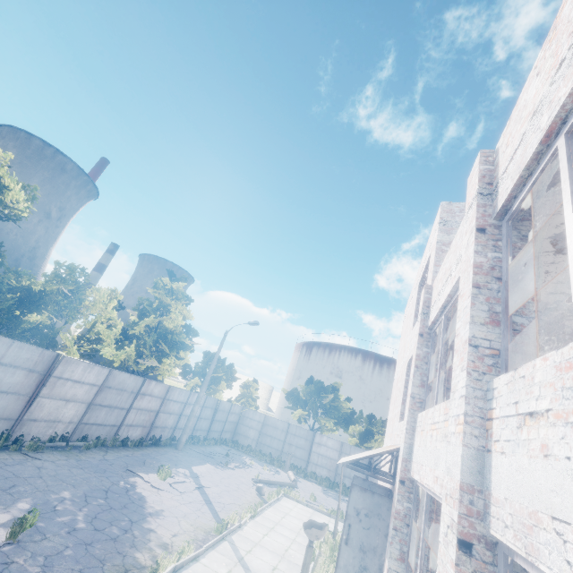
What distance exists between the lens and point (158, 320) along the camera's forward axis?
71.8ft

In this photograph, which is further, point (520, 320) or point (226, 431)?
point (226, 431)

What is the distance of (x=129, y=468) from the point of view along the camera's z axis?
43.0 feet

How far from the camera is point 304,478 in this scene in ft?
83.0

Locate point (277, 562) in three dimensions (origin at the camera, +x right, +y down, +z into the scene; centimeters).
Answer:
(-29, 935, 970)

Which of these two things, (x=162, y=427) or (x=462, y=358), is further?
(x=162, y=427)

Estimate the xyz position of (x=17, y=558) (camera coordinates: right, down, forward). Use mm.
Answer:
(-5796, 5854, 6172)

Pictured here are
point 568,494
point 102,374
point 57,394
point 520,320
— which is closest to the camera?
point 568,494

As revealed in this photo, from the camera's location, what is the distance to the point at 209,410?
1049 inches

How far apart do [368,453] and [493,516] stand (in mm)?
6871

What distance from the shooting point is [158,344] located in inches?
795

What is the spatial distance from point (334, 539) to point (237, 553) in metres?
4.95

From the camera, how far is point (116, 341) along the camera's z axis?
66.2 feet

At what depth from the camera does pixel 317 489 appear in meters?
22.9

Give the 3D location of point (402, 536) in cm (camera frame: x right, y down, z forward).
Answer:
(242, 522, 597)

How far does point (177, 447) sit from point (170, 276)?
12350 millimetres

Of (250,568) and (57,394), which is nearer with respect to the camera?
(250,568)

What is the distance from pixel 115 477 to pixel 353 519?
10.1 metres

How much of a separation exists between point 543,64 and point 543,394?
3.52m

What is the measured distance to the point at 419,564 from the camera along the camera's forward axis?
4.77 metres

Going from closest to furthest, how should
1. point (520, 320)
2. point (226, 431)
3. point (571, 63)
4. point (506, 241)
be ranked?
point (571, 63) → point (520, 320) → point (506, 241) → point (226, 431)

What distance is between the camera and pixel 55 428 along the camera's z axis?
13.3 m

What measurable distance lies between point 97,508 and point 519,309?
41.3ft
